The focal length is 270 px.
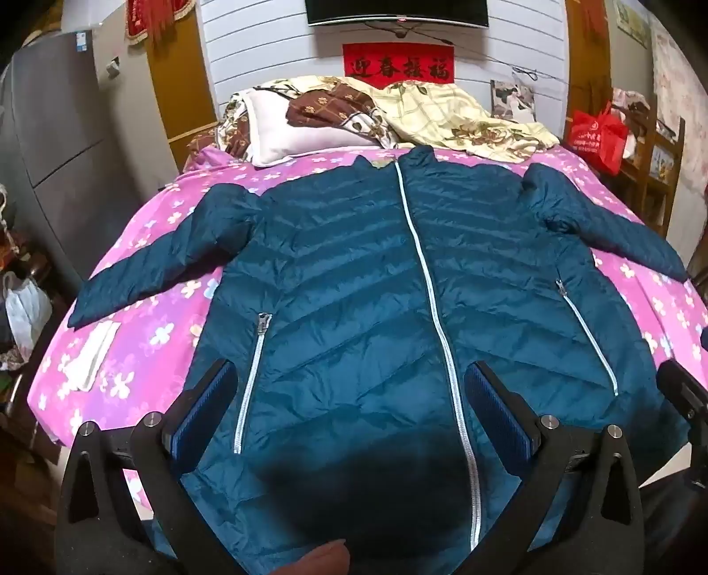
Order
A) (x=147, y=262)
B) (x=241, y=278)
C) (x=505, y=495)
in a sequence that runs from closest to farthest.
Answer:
(x=505, y=495)
(x=241, y=278)
(x=147, y=262)

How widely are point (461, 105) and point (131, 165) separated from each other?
1803 mm

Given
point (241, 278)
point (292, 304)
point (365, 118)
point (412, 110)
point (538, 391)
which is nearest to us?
point (538, 391)

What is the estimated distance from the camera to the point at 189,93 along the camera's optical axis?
906 mm

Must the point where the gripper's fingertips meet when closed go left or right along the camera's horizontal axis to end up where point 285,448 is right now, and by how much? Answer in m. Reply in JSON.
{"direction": "left", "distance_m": 0.050}

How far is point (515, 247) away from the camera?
1.036 feet

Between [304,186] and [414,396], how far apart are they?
1.418 feet

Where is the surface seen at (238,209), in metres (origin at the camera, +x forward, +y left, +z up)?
(0.398, 0.177, 0.129)

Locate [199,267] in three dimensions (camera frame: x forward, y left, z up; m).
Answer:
(0.379, 0.233, 0.036)

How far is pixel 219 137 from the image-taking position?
0.857 meters

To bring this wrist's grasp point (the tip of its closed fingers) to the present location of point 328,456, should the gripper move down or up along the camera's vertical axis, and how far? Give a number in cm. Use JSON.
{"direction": "down", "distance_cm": 8.8}

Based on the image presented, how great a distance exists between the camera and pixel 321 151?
0.767 metres

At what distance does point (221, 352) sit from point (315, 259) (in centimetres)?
16.2

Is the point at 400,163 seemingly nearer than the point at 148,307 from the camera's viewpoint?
No

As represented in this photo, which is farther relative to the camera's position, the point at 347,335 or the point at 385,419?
the point at 347,335

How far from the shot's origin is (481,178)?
0.469 metres

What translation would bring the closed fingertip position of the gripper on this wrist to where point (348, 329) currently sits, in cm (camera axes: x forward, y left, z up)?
(12.9, 0.1, -0.2)

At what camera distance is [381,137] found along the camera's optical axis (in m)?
0.772

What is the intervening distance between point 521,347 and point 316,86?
92.1cm

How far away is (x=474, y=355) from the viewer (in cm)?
21.8

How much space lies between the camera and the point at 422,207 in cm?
42.5

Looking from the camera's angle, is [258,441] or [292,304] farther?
[292,304]

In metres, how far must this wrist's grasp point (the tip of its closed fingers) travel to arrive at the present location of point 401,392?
0.098

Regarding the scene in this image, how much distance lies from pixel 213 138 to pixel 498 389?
115.1 cm

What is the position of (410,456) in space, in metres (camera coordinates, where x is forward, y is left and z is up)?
(0.168, -0.044, -0.120)

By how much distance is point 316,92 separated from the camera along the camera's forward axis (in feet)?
2.292

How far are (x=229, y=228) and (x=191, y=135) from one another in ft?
3.897
